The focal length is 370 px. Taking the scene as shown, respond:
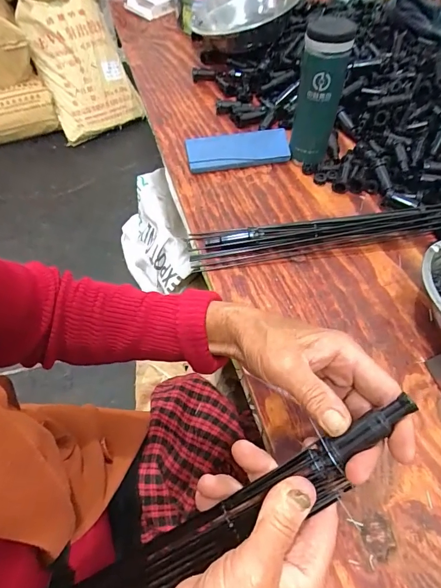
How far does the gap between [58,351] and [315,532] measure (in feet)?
0.873

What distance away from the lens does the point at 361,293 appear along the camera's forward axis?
45.0 centimetres

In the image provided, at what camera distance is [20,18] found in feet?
7.146

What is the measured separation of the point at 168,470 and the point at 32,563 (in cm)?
23.8

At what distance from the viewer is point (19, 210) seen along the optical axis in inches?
74.06

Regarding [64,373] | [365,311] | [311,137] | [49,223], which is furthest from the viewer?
[49,223]

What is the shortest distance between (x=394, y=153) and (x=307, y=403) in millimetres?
457

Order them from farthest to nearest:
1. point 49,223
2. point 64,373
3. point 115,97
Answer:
1. point 115,97
2. point 49,223
3. point 64,373

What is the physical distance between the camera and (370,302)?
443 mm

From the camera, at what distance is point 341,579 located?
11.40 inches

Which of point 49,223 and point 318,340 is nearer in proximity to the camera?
point 318,340

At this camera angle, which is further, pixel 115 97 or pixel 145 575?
pixel 115 97

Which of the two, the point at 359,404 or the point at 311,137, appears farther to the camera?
the point at 311,137

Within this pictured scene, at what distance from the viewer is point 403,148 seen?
555mm

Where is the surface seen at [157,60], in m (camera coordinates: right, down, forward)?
(-0.148, -0.547, 0.871)

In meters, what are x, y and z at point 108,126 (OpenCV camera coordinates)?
(-0.674, -1.008, 2.229)

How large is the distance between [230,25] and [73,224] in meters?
1.269

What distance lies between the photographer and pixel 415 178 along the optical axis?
0.536m

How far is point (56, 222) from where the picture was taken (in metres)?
1.855

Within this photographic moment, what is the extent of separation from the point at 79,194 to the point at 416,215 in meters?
1.738

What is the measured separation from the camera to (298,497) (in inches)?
9.00

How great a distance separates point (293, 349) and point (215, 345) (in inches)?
3.13

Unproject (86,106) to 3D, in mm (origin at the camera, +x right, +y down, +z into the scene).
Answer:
(-787, -1103, 2182)
